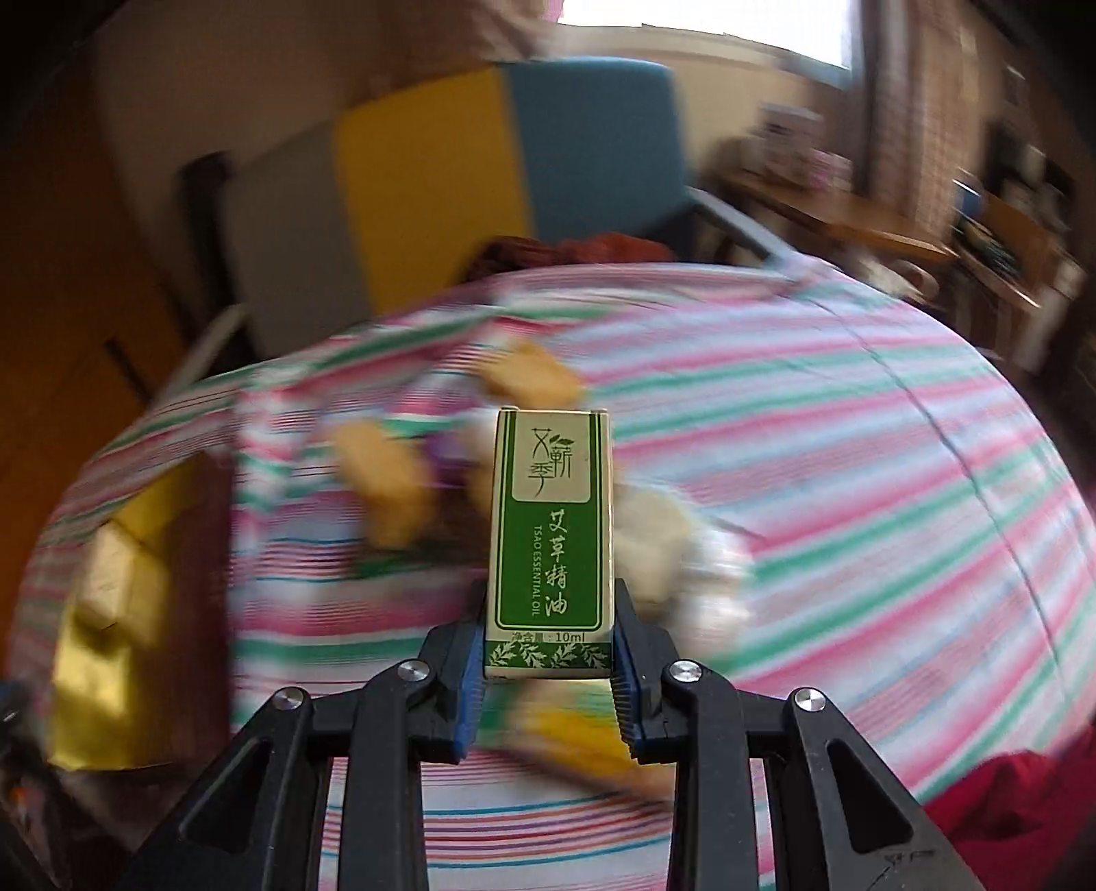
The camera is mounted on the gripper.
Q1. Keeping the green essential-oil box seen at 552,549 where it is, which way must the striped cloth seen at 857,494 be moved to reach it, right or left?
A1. left

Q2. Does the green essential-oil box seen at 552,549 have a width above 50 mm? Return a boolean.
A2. False

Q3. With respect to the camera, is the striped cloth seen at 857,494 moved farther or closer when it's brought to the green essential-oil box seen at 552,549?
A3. closer

